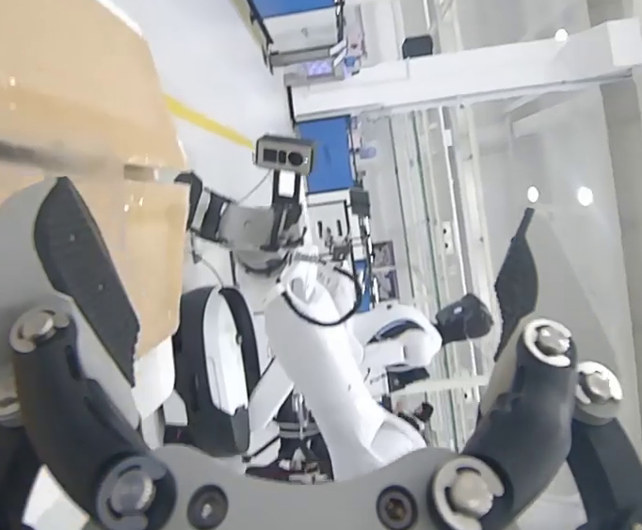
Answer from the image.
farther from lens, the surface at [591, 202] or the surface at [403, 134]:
The surface at [403, 134].
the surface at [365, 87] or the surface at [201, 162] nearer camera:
The surface at [201, 162].
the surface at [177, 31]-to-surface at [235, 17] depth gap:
157 cm.
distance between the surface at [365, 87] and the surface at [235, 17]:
327 cm.
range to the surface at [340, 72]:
688 cm.
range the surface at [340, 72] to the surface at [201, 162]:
478 cm.
